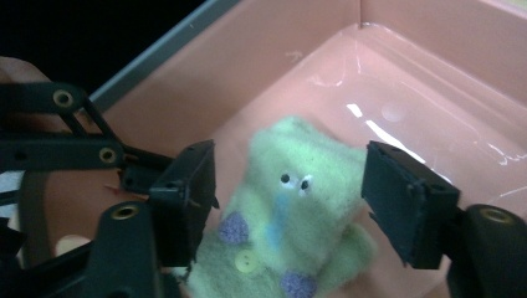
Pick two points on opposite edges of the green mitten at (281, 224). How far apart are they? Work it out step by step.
True size ≈ 7.5 cm
Endpoints: (232, 200), (365, 266)
Size in pixels = √((365 − 232)² + (266 − 200)²) = 148 px
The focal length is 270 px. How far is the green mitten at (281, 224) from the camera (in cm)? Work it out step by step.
Depth = focal length × true size ÷ size in pixels = 270 × 7.5 ÷ 148 = 13.7 cm
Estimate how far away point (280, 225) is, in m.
0.128
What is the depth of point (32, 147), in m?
0.085
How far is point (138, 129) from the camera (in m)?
0.189
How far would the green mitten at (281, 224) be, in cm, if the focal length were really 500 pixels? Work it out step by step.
Depth = focal length × true size ÷ size in pixels = 500 × 7.5 ÷ 148 = 25.3 cm
